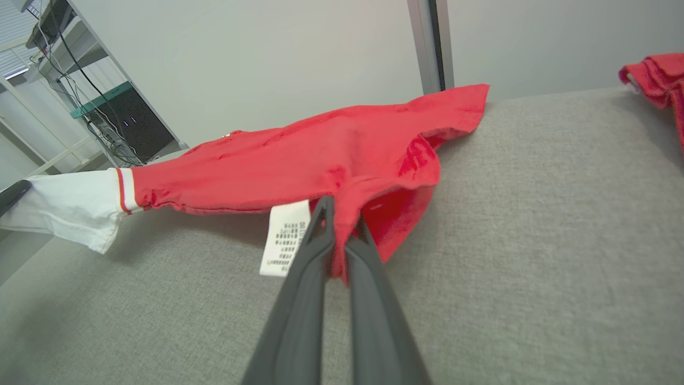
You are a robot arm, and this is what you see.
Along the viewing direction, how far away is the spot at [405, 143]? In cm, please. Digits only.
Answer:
21
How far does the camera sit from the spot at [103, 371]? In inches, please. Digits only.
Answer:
7
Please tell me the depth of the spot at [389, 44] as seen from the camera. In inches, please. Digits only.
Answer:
21
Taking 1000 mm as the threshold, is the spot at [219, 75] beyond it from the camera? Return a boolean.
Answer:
false
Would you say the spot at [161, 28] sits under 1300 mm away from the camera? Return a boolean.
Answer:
true
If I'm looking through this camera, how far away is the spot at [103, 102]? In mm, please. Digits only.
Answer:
1574
